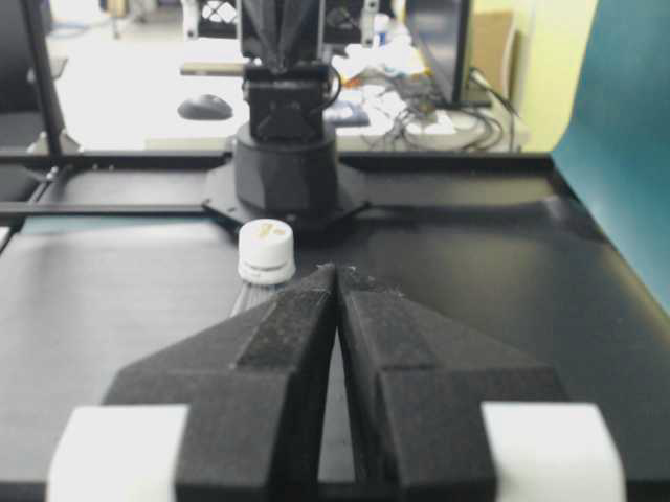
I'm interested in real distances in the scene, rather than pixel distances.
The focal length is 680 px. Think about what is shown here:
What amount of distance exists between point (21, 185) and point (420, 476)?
85.6 centimetres

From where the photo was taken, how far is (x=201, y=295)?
63.8 cm

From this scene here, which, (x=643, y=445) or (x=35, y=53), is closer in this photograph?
(x=643, y=445)

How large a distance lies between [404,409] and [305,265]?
60.0 cm

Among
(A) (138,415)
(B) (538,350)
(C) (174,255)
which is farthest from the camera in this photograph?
(C) (174,255)

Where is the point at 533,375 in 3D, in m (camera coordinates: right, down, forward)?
(0.025, 0.014, 0.085)

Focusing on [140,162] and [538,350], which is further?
[140,162]

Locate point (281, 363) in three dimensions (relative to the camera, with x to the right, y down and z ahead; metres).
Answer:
(-0.007, 0.014, 0.093)

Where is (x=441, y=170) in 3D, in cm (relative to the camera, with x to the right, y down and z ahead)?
(14.4, -11.7, 88.8)

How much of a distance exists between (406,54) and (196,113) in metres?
0.56

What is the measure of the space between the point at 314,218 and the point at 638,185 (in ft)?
1.08

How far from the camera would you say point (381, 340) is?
101 mm

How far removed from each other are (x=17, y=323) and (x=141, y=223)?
0.641 feet

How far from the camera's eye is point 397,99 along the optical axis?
1205 millimetres

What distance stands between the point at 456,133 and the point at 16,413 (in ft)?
2.57

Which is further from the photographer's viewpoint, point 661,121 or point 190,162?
point 190,162

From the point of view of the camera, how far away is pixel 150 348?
0.57 meters

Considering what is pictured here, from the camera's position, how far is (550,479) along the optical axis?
7.2 cm

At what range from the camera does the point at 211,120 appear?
1105 millimetres

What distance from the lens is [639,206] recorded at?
68.5 centimetres

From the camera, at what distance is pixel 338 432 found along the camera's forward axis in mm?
500

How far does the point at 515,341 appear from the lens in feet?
1.91

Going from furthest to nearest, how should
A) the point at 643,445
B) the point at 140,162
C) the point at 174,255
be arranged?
the point at 140,162 → the point at 174,255 → the point at 643,445
